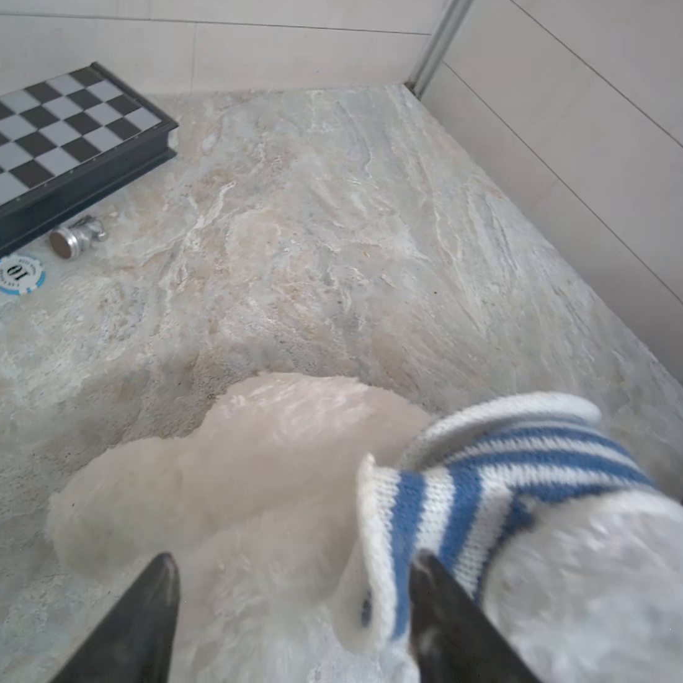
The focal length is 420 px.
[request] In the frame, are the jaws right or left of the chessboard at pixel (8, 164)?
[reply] right
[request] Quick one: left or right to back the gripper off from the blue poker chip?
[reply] right
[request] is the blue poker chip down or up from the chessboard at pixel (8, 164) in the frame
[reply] down
